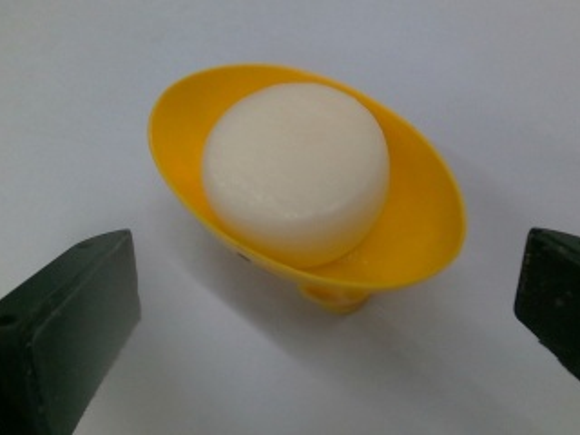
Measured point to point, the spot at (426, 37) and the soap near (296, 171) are 158 millimeters apart.
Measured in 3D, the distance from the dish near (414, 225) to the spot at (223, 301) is 88 millimeters.
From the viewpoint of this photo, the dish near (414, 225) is 143 millimeters away.
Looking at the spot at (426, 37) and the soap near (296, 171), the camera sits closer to the soap near (296, 171).
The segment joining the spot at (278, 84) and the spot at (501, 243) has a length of 119 millimeters.
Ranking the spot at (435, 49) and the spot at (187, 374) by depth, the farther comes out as the spot at (435, 49).
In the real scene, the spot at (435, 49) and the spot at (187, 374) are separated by 217 millimeters, point to point.
